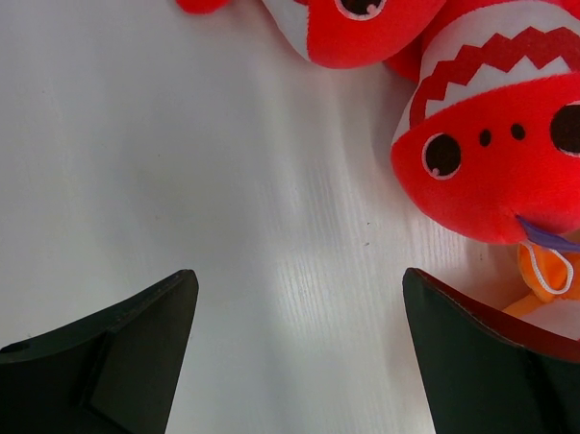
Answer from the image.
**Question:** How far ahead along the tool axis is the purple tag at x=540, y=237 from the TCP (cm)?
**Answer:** 3.2 cm

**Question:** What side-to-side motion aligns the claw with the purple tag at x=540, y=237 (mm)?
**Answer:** right by 115 mm

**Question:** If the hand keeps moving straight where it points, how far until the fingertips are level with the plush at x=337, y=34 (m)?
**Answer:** 0.107 m

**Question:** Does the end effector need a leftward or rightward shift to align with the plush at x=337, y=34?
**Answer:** right

